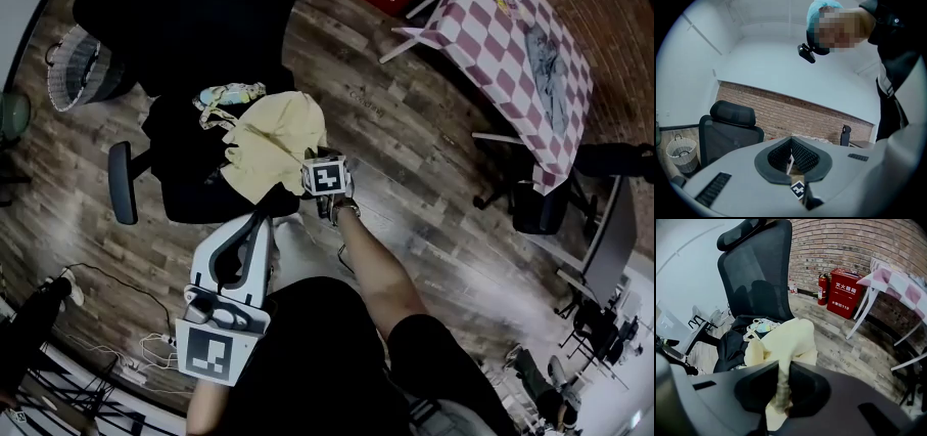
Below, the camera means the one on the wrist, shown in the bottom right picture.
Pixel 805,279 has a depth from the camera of 107 cm.
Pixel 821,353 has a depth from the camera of 69 cm.
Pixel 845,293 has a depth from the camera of 64 cm.
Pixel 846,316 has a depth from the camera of 82 cm.
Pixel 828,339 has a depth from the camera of 75 cm.
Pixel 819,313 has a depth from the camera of 98 cm.
